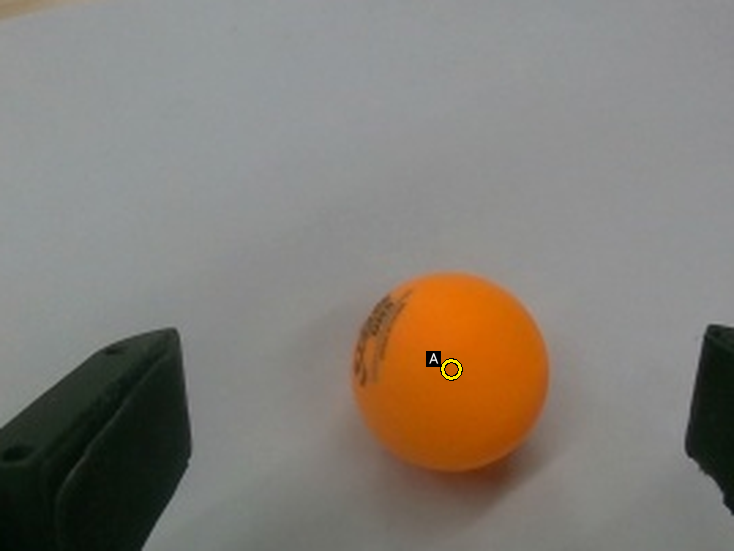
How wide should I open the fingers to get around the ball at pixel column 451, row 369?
It's about 3.7 centimeters across.
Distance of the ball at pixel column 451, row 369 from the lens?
It's 10.6 centimeters away.
